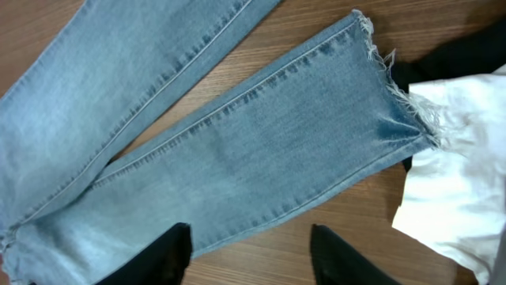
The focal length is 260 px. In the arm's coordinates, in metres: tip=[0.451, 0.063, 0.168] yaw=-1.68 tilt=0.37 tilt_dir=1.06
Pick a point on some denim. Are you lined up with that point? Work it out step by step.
Denim: at (311, 126)
Where the gripper would land: (311, 129)
Error right in the image ≈ 0.000 m
Error up in the image ≈ 0.004 m
Image right, in the arm's axes = (cos(yaw), sin(yaw)) = (cos(-1.68), sin(-1.68)) = (-0.109, -0.994)
Image up, in the arm's axes = (-sin(yaw), cos(yaw)) = (0.994, -0.109)
Move = error right * image right + error up * image up = 0.000 * (-0.109, -0.994) + 0.004 * (0.994, -0.109) = (0.004, 0.000) m
New position = tip + move = (0.451, 0.063) + (0.004, 0.000) = (0.455, 0.063) m
Distance to move = sqrt(0.004^2 + 0.000^2) = 0.004 m
Lined up (within 0.02 m)? 0.004 < 0.02, so yes
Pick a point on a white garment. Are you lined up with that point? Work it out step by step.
White garment: at (451, 214)
Where the gripper would land: (311, 129)
Error right in the image ≈ 0.121 m
Error up in the image ≈ -0.056 m
Image right, in the arm's axes = (cos(yaw), sin(yaw)) = (cos(-1.68), sin(-1.68)) = (-0.109, -0.994)
Image up, in the arm's axes = (-sin(yaw), cos(yaw)) = (0.994, -0.109)
Move = error right * image right + error up * image up = 0.121 * (-0.109, -0.994) + (-0.056) * (0.994, -0.109) = (-0.069, -0.114) m
New position = tip + move = (0.451, 0.063) + (-0.069, -0.114) = (0.382, -0.051) m
Distance to move = sqrt((-0.069)^2 + (-0.114)^2) = 0.133 m
Lined up (within 0.02 m)? 0.133 >= 0.02, so no
